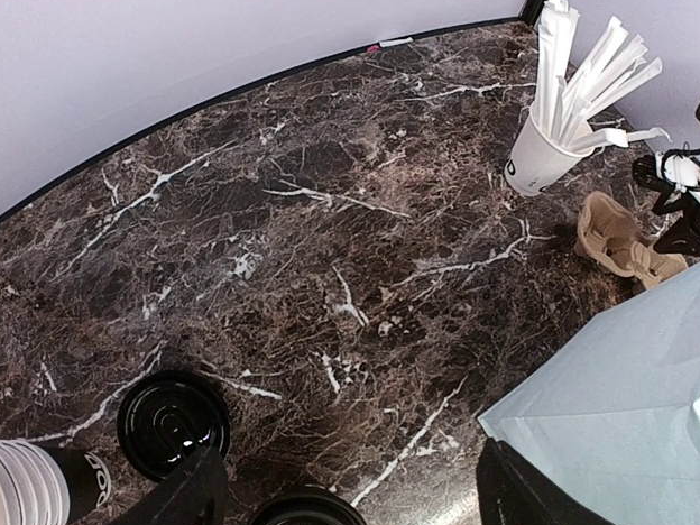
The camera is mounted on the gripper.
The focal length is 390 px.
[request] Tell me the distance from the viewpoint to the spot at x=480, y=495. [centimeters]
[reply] about 9.3cm
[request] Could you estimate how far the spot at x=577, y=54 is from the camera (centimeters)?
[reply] about 64.5cm
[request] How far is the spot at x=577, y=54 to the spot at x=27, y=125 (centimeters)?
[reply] about 98.3cm
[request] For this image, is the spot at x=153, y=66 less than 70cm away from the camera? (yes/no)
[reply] yes
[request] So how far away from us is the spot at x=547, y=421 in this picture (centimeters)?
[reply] about 24.3cm
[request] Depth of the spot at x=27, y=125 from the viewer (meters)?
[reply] about 0.343m
